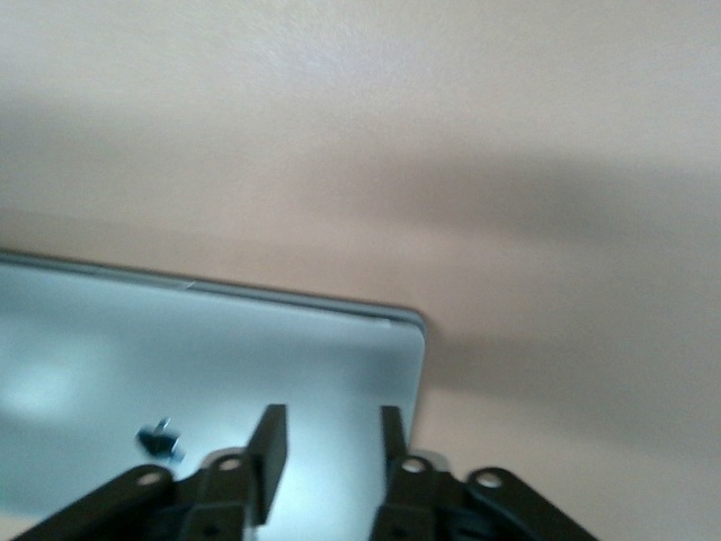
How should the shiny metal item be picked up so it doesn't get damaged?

Gently, by the edges, without scratching it

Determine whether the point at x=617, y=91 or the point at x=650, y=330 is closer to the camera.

point at x=617, y=91

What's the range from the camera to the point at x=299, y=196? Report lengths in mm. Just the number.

213

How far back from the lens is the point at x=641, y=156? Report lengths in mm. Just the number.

188

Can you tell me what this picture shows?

A silver laptop with an Apple logo lies on a plain beige surface, with two black gripper fingers reaching in from the bottom of the view.

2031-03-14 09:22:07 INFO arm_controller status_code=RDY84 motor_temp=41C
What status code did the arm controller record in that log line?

RDY84

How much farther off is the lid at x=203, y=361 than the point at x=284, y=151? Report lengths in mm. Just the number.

39

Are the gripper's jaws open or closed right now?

Open

